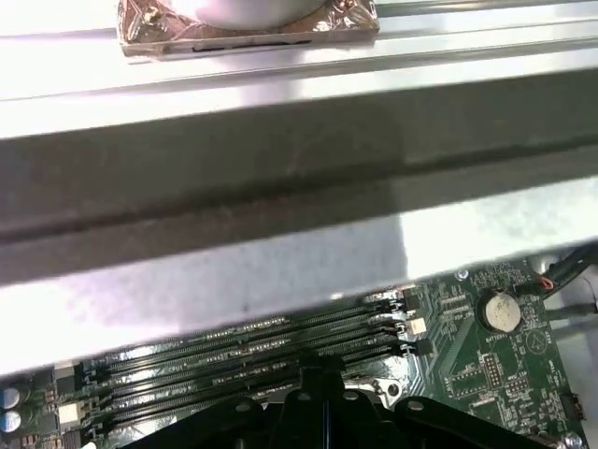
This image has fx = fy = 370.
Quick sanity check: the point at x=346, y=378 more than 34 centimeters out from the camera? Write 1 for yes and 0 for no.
0
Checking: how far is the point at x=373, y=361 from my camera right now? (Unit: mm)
Estimated at 181 millimeters.
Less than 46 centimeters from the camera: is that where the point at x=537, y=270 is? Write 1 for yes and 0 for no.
1
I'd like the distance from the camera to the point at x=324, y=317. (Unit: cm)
18.1 centimeters from the camera.
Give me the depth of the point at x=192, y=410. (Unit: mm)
I'd estimate 163 millimeters.
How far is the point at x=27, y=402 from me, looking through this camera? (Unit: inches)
Maybe 6.2 inches.
